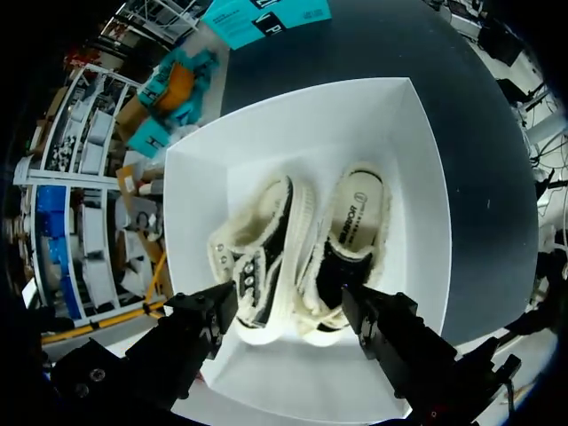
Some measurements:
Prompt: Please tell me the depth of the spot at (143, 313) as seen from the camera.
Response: 110.4cm

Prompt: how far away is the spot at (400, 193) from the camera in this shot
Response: 23.3cm

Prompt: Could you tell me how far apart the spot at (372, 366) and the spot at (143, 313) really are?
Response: 177.4cm

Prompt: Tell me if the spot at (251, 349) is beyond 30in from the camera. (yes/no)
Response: No

